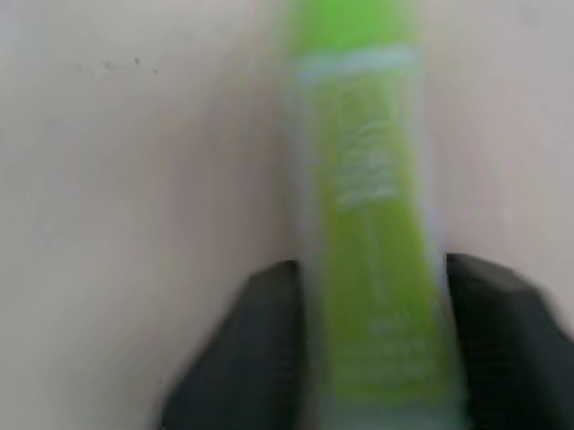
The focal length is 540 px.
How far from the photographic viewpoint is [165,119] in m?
0.124

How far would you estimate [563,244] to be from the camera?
0.103 metres

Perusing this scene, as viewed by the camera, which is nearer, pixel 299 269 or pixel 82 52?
pixel 299 269

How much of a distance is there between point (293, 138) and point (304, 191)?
0.082ft

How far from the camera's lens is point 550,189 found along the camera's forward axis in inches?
4.25

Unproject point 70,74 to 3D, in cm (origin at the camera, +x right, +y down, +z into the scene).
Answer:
(-5.2, -3.4, 13.5)

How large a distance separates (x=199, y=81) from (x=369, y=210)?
2.38 inches

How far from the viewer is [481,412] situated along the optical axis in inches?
2.92

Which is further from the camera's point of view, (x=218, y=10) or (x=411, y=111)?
(x=218, y=10)

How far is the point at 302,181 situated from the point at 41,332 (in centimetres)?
5.8

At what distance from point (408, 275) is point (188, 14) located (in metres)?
0.091

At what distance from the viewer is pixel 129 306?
105 millimetres

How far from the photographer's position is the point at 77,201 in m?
0.119

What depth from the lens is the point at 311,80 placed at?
9.8 cm

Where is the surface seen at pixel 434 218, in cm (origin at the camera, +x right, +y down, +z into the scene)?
(2.9, 0.1, 10.6)

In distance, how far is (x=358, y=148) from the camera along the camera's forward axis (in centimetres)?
9.0

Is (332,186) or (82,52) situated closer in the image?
(332,186)

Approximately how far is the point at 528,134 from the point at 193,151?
0.238ft

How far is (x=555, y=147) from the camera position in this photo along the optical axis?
0.112m

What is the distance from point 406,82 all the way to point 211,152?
45 millimetres

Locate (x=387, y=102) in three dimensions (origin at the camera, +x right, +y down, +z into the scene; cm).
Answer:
(1.7, -1.9, 9.2)
